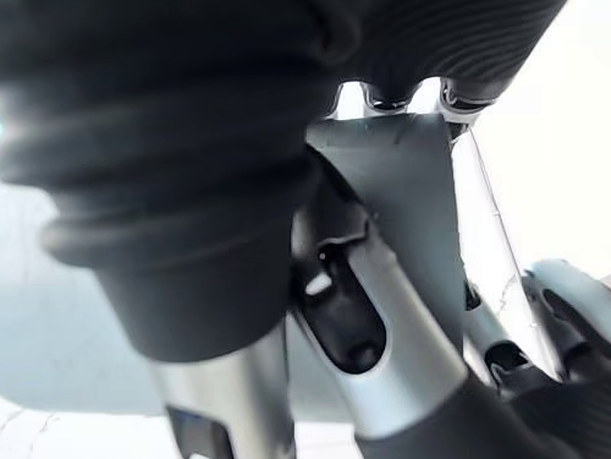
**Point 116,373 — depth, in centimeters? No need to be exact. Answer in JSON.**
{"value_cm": 11}

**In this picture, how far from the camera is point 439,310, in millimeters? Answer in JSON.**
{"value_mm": 88}

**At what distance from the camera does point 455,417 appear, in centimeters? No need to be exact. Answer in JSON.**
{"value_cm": 7}

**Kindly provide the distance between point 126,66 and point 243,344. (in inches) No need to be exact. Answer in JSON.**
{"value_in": 2}

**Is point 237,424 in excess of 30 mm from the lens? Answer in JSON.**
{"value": true}

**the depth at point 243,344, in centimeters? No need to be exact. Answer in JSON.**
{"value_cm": 7}

